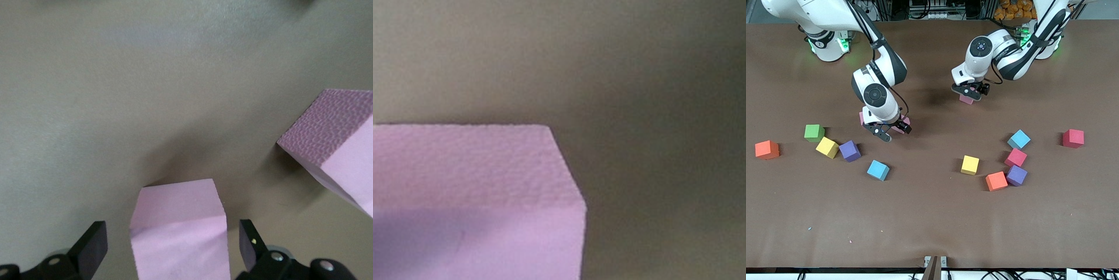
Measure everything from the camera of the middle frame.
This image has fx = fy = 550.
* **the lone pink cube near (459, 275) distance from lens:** 0.13 m
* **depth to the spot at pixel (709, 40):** 0.19 m
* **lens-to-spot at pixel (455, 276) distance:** 0.13 m
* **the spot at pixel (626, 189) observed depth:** 0.20 m
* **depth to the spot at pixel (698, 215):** 0.21 m
